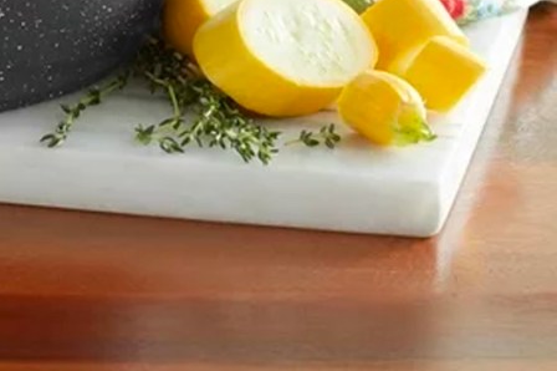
(1) What's the distance from my viewpoint to the yellow squash located at column 284, row 50?
Solution: 115.5 cm
(2) How much is the distance from the yellow squash located at column 284, row 50 to the fresh thyme sprig located at column 188, row 111?
Solution: 4.3 cm
(3) Distance of the fresh thyme sprig located at column 188, row 111 from the lens?
Solution: 117.5 cm
